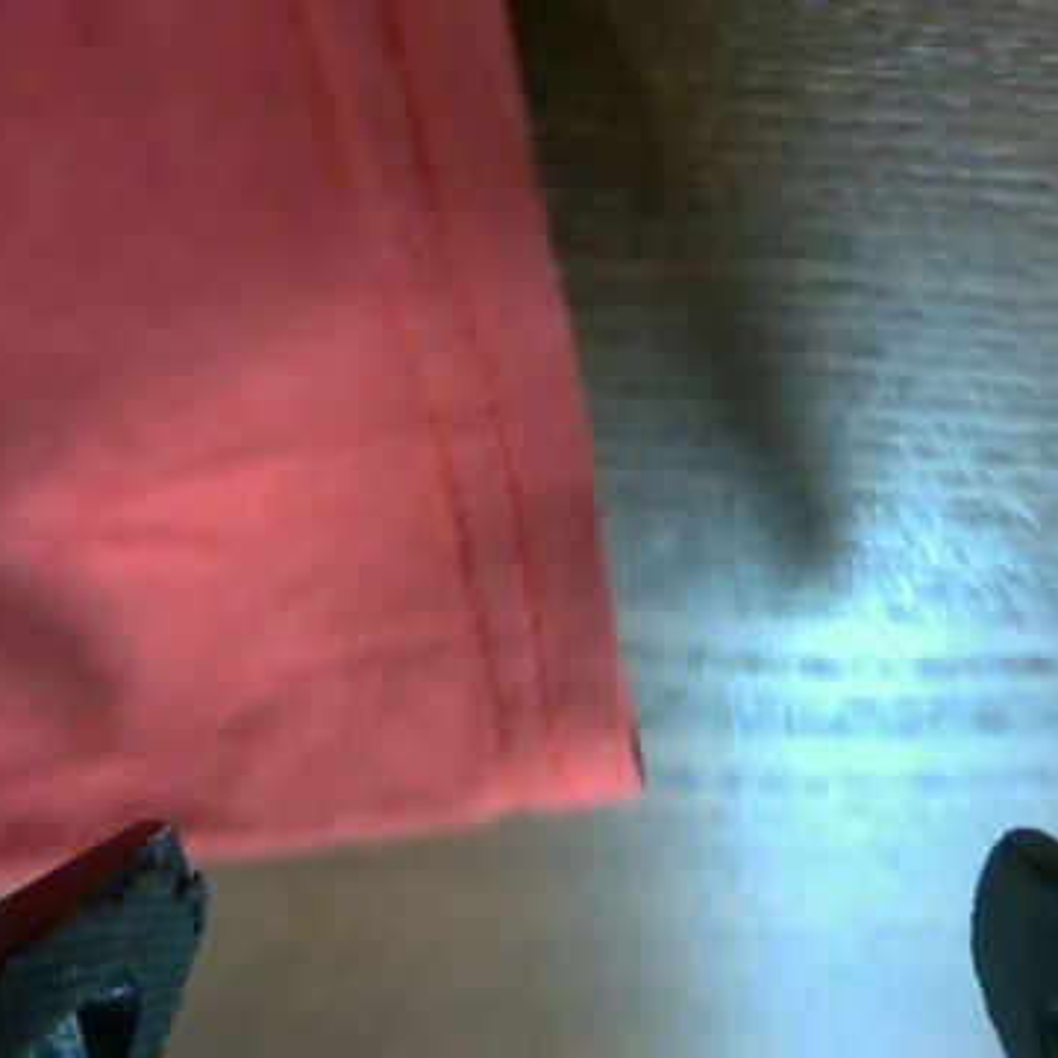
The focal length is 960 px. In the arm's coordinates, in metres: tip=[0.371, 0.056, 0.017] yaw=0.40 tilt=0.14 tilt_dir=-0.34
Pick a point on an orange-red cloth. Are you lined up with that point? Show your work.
Orange-red cloth: pixel (127, 527)
Where the gripper would land: (562, 705)
Offset right in the picture ≈ -0.046 m
Offset up in the picture ≈ 0.028 m
Picture right, in the arm's axes = (cos(yaw), sin(yaw)) = (cos(0.40), sin(0.40)) = (0.921, 0.389)
Picture up, in the arm's axes = (-sin(yaw), cos(yaw)) = (-0.389, 0.921)
Move = offset right × picture right + offset up × picture up = -0.046 × (0.921, 0.389) + 0.028 × (-0.389, 0.921) = (-0.053, 0.008) m
Target = tip + move = (0.371, 0.056) + (-0.053, 0.008) = (0.318, 0.064) m
Length of the move = √((-0.053)² + 0.008²) = 0.054 m
Lined up (within 0.02 m)? 0.054 ≥ 0.02, so no
